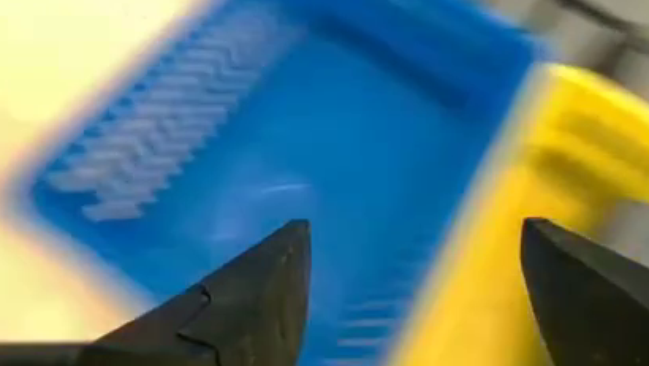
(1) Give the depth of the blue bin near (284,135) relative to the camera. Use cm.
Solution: Roughly 22 cm.
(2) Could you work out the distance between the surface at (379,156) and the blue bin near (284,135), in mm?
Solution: Roughly 42 mm.
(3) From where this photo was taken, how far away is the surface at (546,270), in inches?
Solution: Roughly 4 in.
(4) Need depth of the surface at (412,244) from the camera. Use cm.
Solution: Roughly 21 cm.
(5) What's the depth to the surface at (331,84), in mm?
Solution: Roughly 235 mm.
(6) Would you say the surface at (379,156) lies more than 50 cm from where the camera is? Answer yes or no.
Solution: No.
